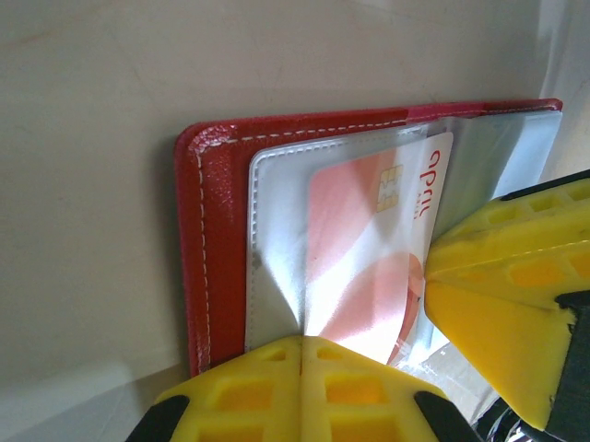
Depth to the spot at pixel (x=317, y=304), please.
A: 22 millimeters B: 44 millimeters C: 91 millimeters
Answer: C: 91 millimeters
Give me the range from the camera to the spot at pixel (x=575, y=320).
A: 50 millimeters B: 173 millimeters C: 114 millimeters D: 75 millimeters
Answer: D: 75 millimeters
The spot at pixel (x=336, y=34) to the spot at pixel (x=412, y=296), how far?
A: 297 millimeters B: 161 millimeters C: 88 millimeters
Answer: C: 88 millimeters
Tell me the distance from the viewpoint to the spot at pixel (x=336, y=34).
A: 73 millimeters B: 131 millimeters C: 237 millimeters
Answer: A: 73 millimeters
